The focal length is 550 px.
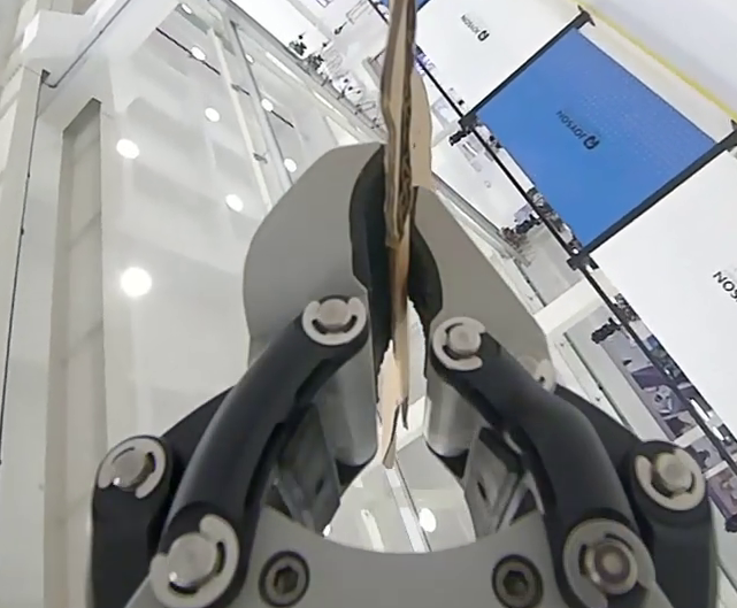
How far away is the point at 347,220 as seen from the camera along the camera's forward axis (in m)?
0.11

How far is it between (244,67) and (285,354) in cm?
782.9

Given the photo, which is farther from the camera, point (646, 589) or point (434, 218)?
point (434, 218)

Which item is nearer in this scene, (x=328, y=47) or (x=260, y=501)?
(x=260, y=501)

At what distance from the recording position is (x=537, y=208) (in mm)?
3306

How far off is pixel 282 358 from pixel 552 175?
3.50 m

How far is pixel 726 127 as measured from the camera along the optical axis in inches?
108.27

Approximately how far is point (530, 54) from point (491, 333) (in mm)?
4124

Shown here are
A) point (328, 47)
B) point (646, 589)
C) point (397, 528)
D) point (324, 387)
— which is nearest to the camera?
point (646, 589)

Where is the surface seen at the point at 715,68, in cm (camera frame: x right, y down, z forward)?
(168.9, -111.9, 239.8)

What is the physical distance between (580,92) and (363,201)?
3747 millimetres

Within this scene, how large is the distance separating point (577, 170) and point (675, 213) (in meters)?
0.64

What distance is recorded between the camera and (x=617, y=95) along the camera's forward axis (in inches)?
125.04

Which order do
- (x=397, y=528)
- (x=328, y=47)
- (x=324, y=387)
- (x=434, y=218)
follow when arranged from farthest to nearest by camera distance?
(x=328, y=47)
(x=397, y=528)
(x=434, y=218)
(x=324, y=387)

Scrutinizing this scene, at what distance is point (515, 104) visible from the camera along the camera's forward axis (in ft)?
11.81

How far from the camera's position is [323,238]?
10.5 centimetres

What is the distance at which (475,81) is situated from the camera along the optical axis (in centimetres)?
387.1

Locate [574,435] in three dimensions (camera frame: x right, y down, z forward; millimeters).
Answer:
(28, 17, 76)

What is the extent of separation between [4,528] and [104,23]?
4.18m

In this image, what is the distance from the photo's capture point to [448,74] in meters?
4.04

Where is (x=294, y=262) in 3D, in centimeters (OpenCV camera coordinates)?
(-1.4, -0.8, 10.3)

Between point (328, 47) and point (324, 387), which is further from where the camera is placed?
point (328, 47)

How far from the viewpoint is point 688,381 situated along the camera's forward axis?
8.326 feet
